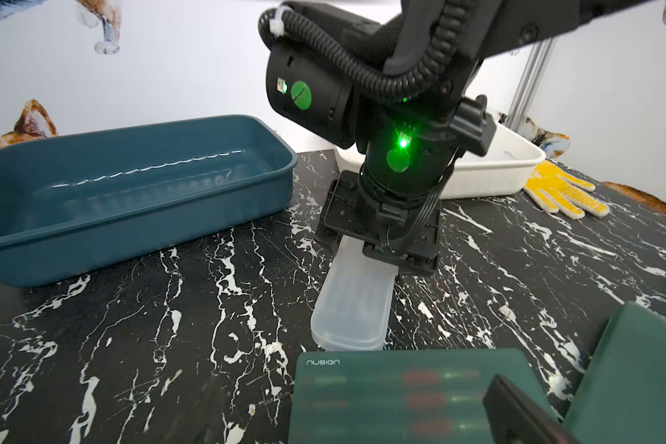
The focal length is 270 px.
Could you estimate how far the green case at (x=380, y=405) is from the fingertips of the gripper? (in cm) Digits only.
Answer: 13.2
